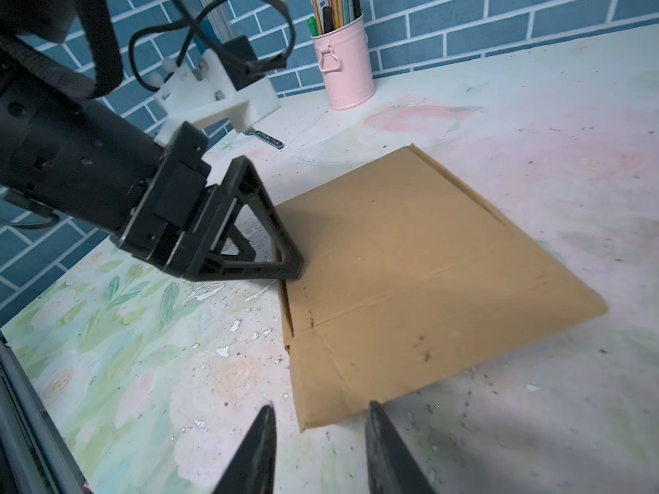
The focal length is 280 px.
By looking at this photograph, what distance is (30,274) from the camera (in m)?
0.457

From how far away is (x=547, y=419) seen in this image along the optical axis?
15.1 centimetres

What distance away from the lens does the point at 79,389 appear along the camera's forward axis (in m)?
0.265

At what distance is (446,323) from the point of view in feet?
0.473

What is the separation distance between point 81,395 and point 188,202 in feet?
0.873

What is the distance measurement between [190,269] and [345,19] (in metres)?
0.502

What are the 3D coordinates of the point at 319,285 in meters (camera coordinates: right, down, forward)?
(-0.007, 0.025, 0.186)

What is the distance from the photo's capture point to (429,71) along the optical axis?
55.2cm

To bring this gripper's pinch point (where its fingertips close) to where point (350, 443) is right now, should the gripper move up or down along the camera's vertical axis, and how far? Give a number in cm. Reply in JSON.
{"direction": "down", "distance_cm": 5.9}

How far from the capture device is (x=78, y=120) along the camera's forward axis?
4.89 inches

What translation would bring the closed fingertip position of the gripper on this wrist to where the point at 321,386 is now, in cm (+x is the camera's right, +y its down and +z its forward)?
(0.1, 1.3, 4.8)

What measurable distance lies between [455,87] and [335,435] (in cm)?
49.4

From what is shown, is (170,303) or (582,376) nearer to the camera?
(582,376)

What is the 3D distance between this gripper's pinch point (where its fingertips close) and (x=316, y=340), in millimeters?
67

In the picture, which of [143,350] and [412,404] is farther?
[143,350]

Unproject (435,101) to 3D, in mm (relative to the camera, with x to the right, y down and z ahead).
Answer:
(165, -213, 456)

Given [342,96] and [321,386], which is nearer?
[321,386]

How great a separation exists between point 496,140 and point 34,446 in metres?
0.557

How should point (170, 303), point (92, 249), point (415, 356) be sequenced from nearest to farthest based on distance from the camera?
point (415, 356) < point (170, 303) < point (92, 249)

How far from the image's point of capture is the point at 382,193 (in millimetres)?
238

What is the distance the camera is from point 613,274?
19.4 cm

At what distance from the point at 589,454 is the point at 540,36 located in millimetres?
568

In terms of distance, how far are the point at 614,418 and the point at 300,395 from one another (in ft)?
0.524

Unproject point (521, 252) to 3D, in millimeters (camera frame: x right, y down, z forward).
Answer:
(107, 3, 161)

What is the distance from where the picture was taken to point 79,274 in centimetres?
43.5

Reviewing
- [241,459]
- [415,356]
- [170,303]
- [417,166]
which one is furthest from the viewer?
[170,303]

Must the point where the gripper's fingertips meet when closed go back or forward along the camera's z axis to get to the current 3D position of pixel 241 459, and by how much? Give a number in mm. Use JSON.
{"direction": "back", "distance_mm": 25}
